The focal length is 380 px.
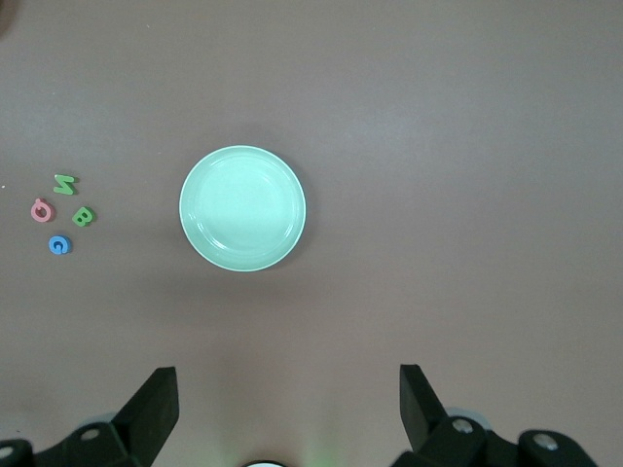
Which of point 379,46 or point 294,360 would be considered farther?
point 294,360

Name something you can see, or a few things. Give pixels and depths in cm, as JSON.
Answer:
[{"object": "green plate", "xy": [241, 208], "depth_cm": 61.1}]

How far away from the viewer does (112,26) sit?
22.55 inches

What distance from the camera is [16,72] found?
1.920ft

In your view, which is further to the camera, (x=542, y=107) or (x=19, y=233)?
(x=19, y=233)

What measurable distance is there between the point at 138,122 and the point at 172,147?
0.216ft

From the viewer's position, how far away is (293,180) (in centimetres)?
58.7

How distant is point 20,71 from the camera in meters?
0.58

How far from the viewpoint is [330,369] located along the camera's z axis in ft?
2.16

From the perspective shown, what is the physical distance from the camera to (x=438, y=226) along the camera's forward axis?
61.7cm

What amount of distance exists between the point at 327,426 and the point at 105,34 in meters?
0.75

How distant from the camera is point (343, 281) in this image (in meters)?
0.63

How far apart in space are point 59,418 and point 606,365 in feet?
3.22

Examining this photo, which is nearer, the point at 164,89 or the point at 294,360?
the point at 164,89

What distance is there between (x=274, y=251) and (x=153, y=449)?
1.615ft

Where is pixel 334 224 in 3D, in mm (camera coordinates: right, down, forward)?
(34, -18, 618)

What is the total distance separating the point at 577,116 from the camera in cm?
58.5

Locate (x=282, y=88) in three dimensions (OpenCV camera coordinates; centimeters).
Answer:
(-4.8, -22.9, 58.5)
